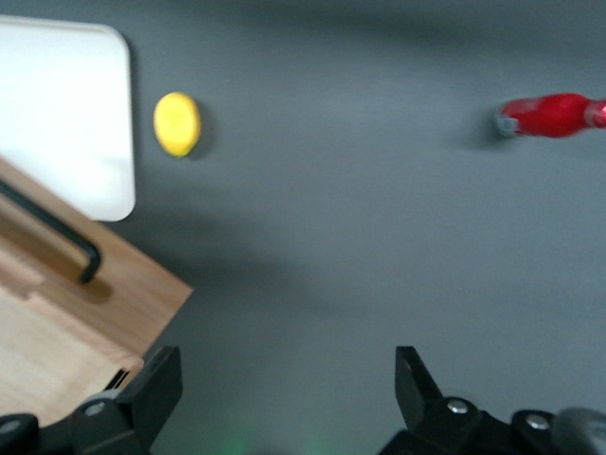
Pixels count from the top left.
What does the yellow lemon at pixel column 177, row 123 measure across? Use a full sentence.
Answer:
The width of the yellow lemon at pixel column 177, row 123 is 6.3 cm.
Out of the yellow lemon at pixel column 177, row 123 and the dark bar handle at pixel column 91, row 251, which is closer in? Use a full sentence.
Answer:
Depth-wise, of the yellow lemon at pixel column 177, row 123 and the dark bar handle at pixel column 91, row 251, the nearer is the dark bar handle.
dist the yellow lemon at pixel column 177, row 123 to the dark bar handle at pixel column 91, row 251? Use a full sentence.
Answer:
The actual distance between the yellow lemon at pixel column 177, row 123 and the dark bar handle at pixel column 91, row 251 is close to 26.0 cm.
